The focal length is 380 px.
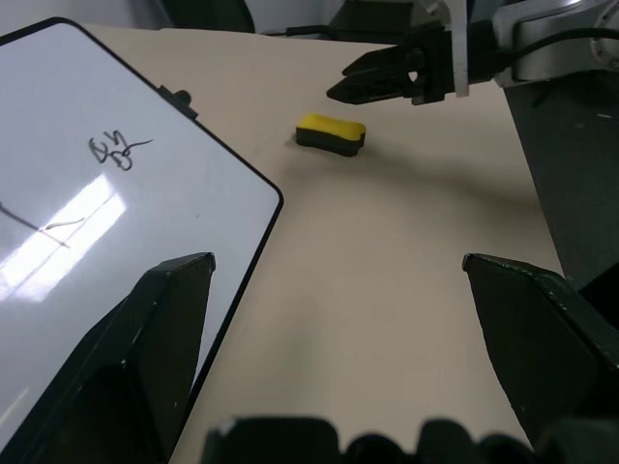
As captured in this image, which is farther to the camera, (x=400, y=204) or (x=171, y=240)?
(x=400, y=204)

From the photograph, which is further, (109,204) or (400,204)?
(400,204)

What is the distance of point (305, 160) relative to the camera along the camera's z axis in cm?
36.6

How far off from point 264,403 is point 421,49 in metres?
0.285

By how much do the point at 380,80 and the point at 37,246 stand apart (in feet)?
0.940

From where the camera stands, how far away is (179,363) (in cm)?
7.5

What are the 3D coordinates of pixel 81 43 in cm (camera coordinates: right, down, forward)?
(-15.1, -12.6, 24.8)

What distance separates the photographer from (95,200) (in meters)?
0.208

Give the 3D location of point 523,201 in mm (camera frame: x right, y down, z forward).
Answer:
(195, -30, 345)

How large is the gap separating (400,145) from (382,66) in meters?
0.083

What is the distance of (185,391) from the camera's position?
79 millimetres

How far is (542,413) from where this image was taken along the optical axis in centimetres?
7.0

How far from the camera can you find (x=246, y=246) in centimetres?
25.6

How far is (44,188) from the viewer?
0.194 meters

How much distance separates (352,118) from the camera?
425 millimetres

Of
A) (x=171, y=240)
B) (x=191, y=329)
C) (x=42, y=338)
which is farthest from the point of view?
(x=171, y=240)

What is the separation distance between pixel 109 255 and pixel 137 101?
116 mm

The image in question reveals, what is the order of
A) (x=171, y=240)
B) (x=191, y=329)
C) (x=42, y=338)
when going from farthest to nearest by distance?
(x=171, y=240) > (x=42, y=338) > (x=191, y=329)

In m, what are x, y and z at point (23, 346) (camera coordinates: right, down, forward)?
(-0.124, 0.049, 0.163)

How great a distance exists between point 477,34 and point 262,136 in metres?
0.215

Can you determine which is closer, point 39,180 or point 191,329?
point 191,329

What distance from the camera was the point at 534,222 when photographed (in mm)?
334

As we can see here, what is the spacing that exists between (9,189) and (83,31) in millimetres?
135
